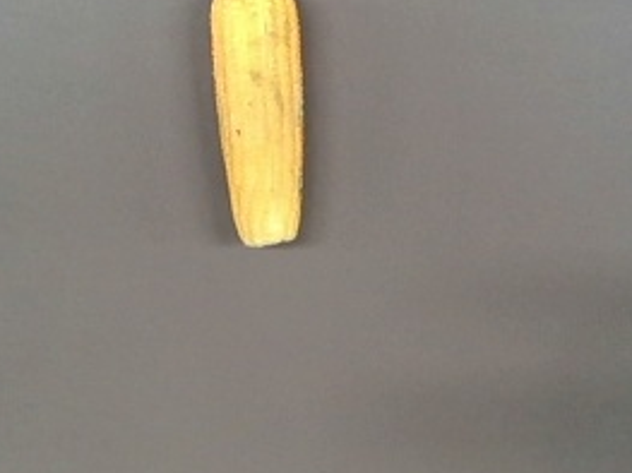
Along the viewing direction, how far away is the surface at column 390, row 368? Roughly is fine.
Roughly 62 cm from the viewpoint.

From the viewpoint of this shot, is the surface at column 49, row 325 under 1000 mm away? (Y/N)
Y

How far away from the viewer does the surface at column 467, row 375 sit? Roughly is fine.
Roughly 62 cm from the viewpoint.

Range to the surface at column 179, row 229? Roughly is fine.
Close to 59 cm.

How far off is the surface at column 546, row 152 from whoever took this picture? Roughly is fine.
59 cm, roughly.

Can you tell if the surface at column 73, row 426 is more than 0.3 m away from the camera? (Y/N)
Y

